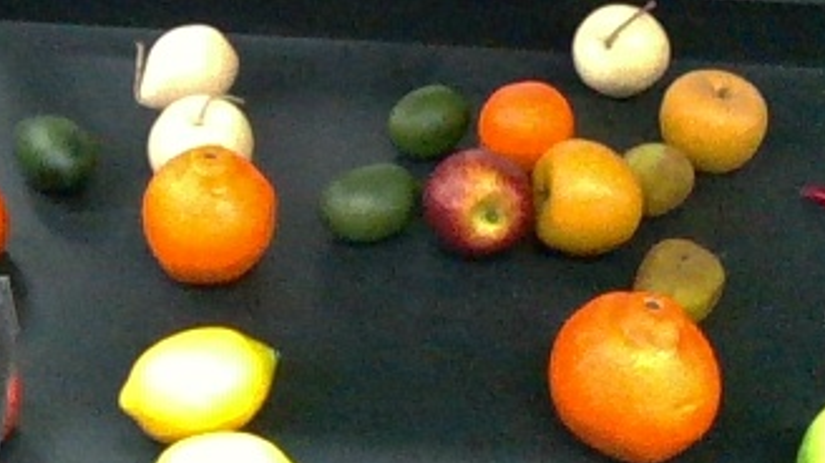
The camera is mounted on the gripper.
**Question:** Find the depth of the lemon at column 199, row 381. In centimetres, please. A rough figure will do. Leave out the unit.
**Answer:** 59

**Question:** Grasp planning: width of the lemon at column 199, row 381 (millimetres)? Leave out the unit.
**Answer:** 61

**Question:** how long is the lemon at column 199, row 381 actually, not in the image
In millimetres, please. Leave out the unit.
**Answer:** 97

